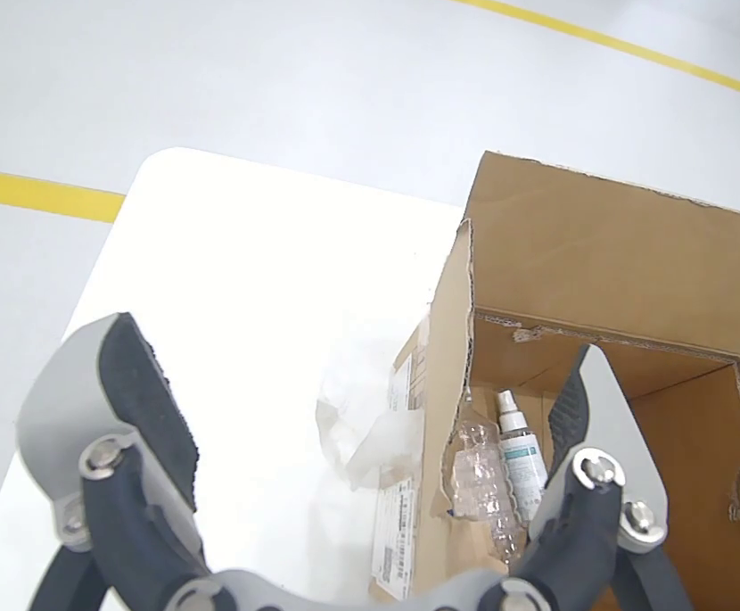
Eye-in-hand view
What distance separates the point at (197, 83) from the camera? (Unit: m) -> 1.427
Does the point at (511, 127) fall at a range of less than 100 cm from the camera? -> No
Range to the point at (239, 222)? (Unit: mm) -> 533
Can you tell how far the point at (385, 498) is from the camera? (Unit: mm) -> 397
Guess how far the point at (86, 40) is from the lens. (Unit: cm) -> 141.8
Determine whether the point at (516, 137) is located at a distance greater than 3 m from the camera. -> No
